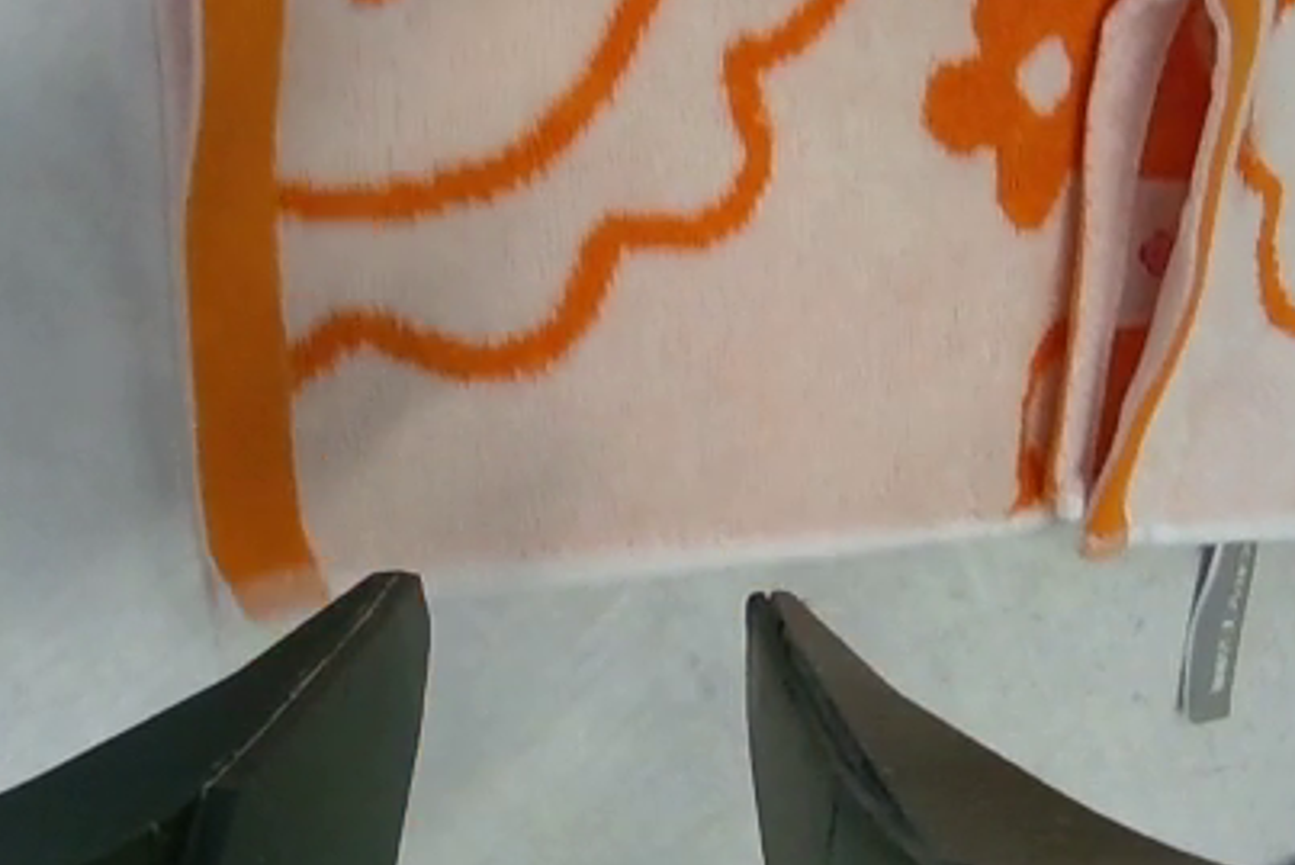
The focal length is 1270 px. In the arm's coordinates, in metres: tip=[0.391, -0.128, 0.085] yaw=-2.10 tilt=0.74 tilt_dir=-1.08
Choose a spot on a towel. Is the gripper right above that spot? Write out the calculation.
Towel: at (669, 197)
Where the gripper would land: (419, 470)
Offset right in the image ~ 0.045 m
Offset up in the image ~ 0.042 m
Image right, in the arm's axes = (cos(yaw), sin(yaw)) = (cos(-2.10), sin(-2.10)) = (-0.505, -0.863)
Image up, in the arm's axes = (-sin(yaw), cos(yaw)) = (0.863, -0.505)
Move = offset right * image right + offset up * image up = 0.045 * (-0.505, -0.863) + 0.042 * (0.863, -0.505) = (0.014, -0.060) m
New position = tip + move = (0.391, -0.128) + (0.014, -0.060) = (0.405, -0.188) m
Length of the move = sqrt(0.014**2 + (-0.060)**2) = 0.062 m
Lined up (within 0.02 m)? 0.062 >= 0.02, so no
